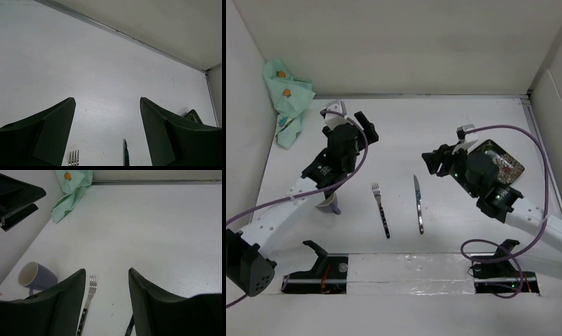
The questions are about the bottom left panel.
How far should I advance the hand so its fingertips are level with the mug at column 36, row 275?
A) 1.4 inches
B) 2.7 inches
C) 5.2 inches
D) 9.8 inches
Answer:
C
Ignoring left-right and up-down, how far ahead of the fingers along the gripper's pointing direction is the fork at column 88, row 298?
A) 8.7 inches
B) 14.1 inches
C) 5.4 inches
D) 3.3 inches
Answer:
D
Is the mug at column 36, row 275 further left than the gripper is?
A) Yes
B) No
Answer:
A
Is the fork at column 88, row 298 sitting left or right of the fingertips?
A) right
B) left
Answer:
B
